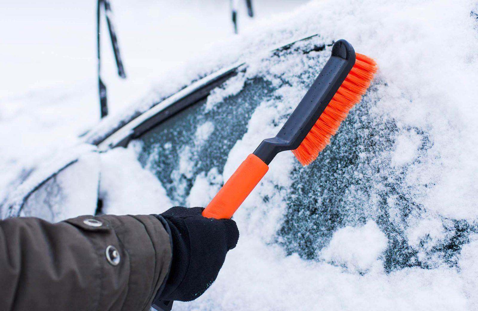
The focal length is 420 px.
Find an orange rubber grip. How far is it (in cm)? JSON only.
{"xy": [236, 188], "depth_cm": 52.8}
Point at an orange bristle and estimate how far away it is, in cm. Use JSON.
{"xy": [337, 109], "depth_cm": 56.9}
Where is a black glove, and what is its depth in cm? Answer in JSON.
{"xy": [196, 251], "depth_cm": 49.4}
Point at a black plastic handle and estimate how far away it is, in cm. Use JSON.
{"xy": [311, 103], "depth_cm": 54.6}
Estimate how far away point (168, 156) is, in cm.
75.2
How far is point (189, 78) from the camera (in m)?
0.750
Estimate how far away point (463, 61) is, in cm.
48.5
